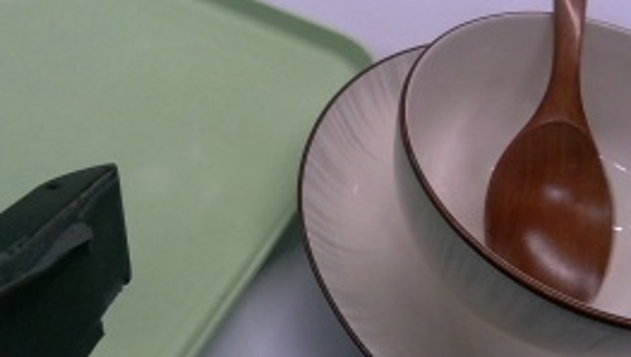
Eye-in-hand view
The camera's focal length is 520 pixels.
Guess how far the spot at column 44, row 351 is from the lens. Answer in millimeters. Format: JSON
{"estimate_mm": 68}
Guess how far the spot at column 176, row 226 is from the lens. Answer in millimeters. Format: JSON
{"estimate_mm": 203}
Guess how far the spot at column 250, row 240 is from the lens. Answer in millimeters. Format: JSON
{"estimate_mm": 201}
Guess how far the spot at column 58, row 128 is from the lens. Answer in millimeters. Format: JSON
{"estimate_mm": 230}
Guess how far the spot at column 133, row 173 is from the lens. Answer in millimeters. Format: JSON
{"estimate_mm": 217}
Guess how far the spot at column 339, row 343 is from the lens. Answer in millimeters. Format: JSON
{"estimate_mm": 184}
